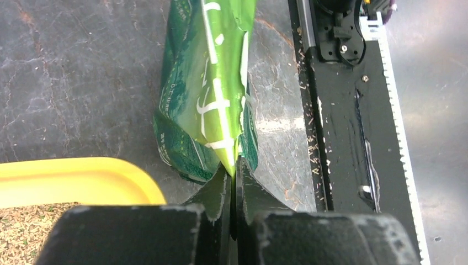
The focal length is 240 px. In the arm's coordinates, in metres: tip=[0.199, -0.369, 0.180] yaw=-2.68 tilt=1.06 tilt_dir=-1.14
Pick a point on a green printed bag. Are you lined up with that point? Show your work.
Green printed bag: pixel (203, 116)
Where the gripper would land if lowered vertically: (227, 170)
Gap right in the picture: about -0.018 m
Gap up in the picture: about 0.025 m
Picture right, in the arm's axes = (cos(yaw), sin(yaw)) = (cos(-2.68), sin(-2.68)) = (-0.895, -0.445)
Picture up, in the arm's axes = (-sin(yaw), cos(yaw)) = (0.445, -0.895)
Move = gap right * picture right + gap up * picture up = -0.018 * (-0.895, -0.445) + 0.025 * (0.445, -0.895) = (0.027, -0.014) m
Target = tip + move = (0.199, -0.369) + (0.027, -0.014) = (0.226, -0.383) m
Distance to move = sqrt(0.027^2 + (-0.014)^2) = 0.030 m
Lined up (within 0.02 m)? 0.030 >= 0.02, so no
